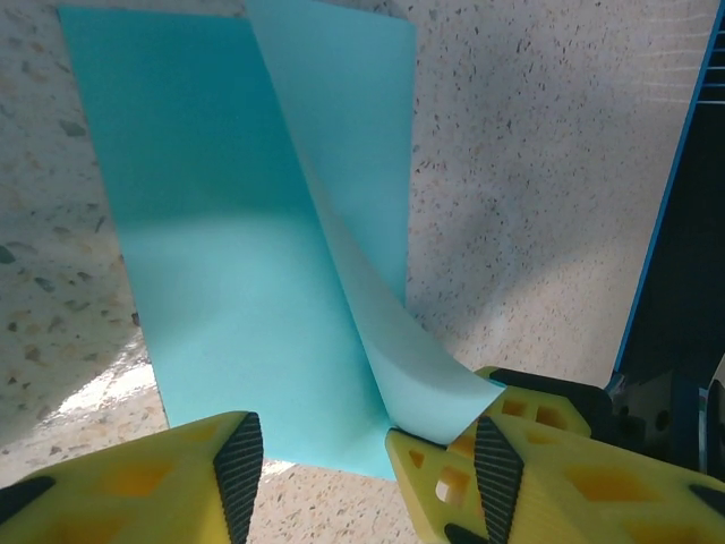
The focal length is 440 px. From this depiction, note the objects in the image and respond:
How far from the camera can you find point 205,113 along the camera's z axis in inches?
3.94

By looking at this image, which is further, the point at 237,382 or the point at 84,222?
the point at 237,382

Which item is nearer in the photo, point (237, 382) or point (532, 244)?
point (237, 382)

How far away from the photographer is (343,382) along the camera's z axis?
16.3 centimetres

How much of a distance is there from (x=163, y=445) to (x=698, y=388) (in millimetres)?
157

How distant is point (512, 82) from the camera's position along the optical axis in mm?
192

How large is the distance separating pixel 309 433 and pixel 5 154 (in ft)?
0.40

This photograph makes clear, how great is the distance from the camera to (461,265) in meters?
0.20

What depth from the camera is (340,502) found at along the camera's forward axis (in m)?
0.18

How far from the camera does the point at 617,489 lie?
0.07 meters

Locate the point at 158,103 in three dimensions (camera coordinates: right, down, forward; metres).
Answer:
(-0.043, -0.035, 0.092)

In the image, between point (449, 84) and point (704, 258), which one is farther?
point (704, 258)

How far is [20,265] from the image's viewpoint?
0.08 metres

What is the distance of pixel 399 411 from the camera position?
0.502 feet

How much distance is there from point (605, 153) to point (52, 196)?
0.33 metres

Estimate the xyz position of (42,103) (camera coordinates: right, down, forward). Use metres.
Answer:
(-0.058, -0.030, 0.079)

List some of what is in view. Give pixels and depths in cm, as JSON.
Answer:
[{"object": "sheet", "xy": [227, 227], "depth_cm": 11.2}]

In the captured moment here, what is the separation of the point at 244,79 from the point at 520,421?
97 millimetres
